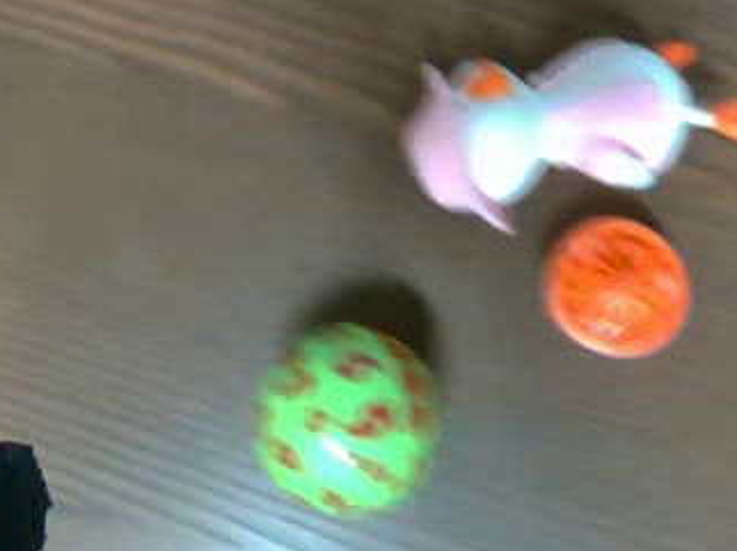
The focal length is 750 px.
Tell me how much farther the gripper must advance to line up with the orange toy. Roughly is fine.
Approx. 17 cm
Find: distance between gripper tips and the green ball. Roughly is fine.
Approx. 15 cm
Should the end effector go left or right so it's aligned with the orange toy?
Right
